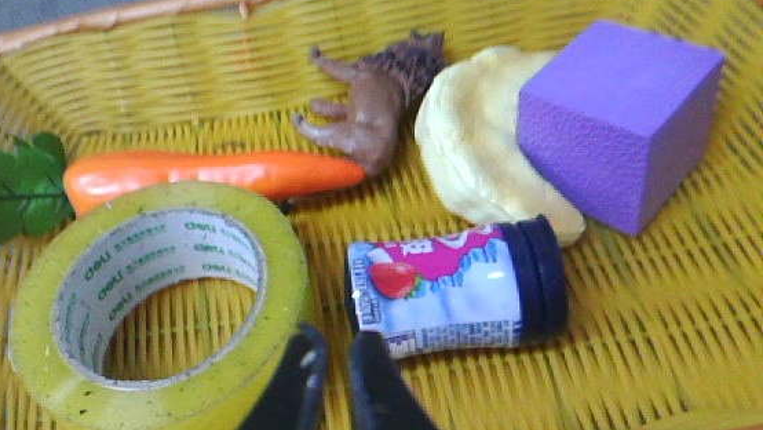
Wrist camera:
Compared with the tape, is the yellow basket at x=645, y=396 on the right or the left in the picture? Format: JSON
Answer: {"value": "right"}
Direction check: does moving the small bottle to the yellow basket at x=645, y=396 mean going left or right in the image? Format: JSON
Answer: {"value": "right"}
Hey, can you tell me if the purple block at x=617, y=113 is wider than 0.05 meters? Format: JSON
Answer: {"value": true}
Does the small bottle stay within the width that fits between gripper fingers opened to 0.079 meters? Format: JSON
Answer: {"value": true}
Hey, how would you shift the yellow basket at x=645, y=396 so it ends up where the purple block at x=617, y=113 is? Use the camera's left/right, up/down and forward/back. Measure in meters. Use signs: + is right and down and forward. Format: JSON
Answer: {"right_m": -0.003, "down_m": -0.106, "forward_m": 0.017}
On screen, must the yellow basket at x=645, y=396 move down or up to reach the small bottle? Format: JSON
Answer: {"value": "up"}
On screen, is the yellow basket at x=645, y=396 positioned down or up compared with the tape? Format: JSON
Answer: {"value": "down"}
